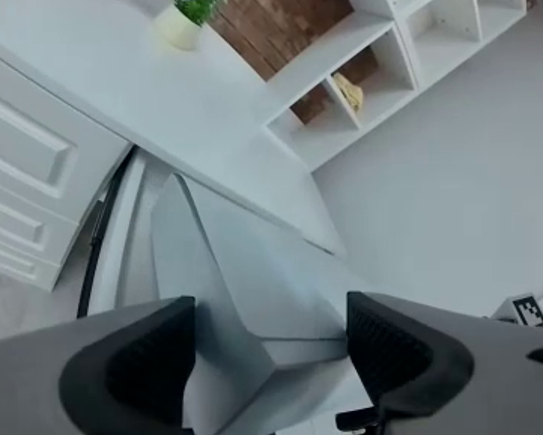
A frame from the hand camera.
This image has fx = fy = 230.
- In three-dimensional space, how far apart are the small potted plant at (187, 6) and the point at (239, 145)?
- Measured point to point, the small potted plant at (187, 6) and the point at (239, 145) are 365 millimeters apart.
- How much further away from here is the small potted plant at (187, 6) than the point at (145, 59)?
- With the point at (145, 59) set to zero depth, the small potted plant at (187, 6) sits at 53 millimeters.
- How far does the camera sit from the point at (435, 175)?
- Relative to the camera, the point at (435, 175) sits at a depth of 835 millimeters.
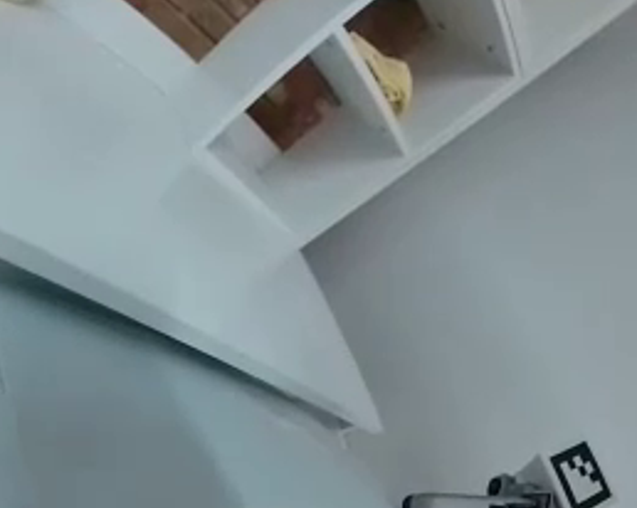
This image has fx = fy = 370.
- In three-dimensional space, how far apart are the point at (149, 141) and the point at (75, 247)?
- Measured point to point, the point at (149, 141) and the point at (75, 247) are 257 millimeters apart.
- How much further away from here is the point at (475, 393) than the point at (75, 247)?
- With the point at (75, 247) set to zero depth, the point at (475, 393) sits at 633 millimeters.
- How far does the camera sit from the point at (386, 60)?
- Relative to the camera, the point at (386, 60) sits at a depth of 617 millimeters.
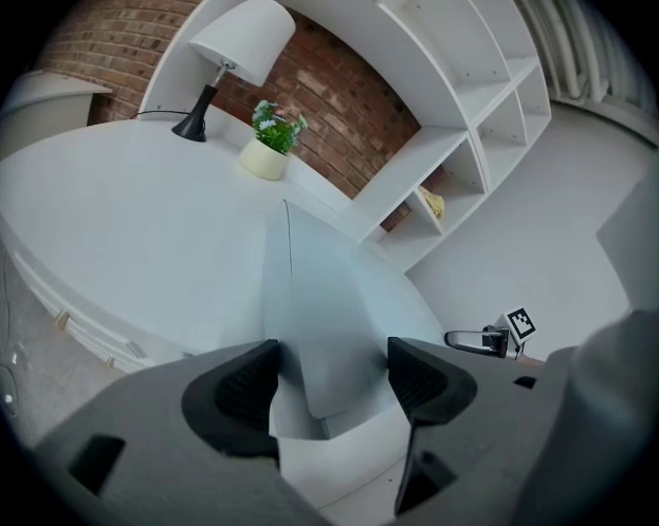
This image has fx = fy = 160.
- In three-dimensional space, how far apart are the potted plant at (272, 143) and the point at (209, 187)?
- Measured point to point, the potted plant at (272, 143) and the point at (209, 187) are 202 millimeters apart.
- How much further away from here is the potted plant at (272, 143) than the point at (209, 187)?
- With the point at (209, 187) set to zero depth, the potted plant at (272, 143) sits at 103 millimeters.
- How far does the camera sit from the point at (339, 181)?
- Relative to the camera, the point at (339, 181) sits at a depth of 649 millimeters.
